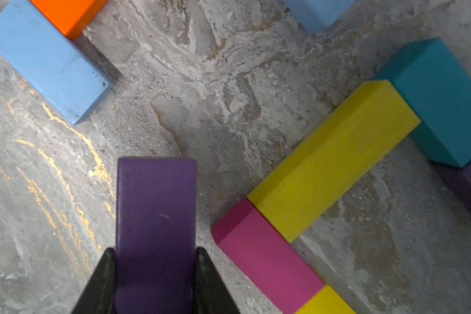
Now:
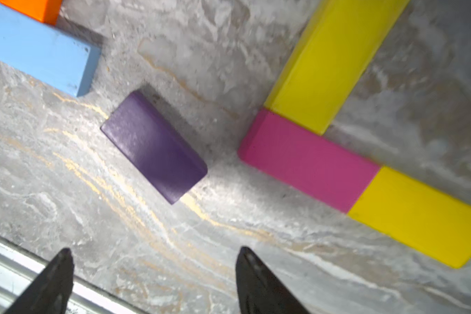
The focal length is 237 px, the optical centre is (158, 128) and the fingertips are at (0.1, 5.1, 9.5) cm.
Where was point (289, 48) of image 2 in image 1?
[281, 155]
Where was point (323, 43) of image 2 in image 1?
[314, 166]
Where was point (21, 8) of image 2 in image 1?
[46, 11]
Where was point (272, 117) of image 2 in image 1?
[256, 214]
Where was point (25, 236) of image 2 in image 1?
out of view
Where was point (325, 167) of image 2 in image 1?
[285, 272]
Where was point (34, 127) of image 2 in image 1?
[4, 133]
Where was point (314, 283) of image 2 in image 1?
out of view
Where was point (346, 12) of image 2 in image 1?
[338, 148]
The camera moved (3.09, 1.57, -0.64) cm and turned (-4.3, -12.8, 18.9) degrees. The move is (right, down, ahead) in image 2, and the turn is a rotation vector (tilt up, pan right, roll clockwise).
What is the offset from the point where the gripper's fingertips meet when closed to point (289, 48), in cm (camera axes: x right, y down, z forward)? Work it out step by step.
In image 1: (281, 155)
Lens distortion: small
Corrected for the turn = (281, 155) rotated by (4.3, 12.8, -18.9) degrees = (357, 83)
Shift in x = 357 - 289 = 68 px
Pixels from centre = 357 - 158 = 199 px
Depth = (focal length × move right - pixels from centre × move ahead) / shift = (237 × 3.09 - 199 × (-0.64)) / 68 = (732.33 - (-127.36)) / 68 = 859.69 / 68 = 12.6 cm
Right of the camera ≈ 7.0 cm
Down from the camera ≈ -4.0 cm
Offset = (right, down, depth) - fingertips = (7.0, -4.0, 12.6) - (0.1, 5.1, 9.5) = (6.9, -9.1, 3.1) cm
Between the fingers? no
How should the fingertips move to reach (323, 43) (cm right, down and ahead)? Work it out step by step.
In image 1: (314, 166)
Lens distortion: small
Corrected for the turn = (314, 166) rotated by (4.3, 12.8, -18.9) degrees = (406, 81)
Shift in x = 406 - 323 = 83 px
Pixels from centre = 406 - 158 = 248 px
Depth = (focal length × move right - pixels from centre × move ahead) / shift = (237 × 3.09 - 248 × (-0.64)) / 83 = (732.33 - (-158.72)) / 83 = 891.05 / 83 = 10.7 cm
Right of the camera ≈ 7.5 cm
Down from the camera ≈ -3.6 cm
Offset = (right, down, depth) - fingertips = (7.5, -3.6, 10.7) - (0.1, 5.1, 9.5) = (7.4, -8.7, 1.2) cm
Between the fingers? no
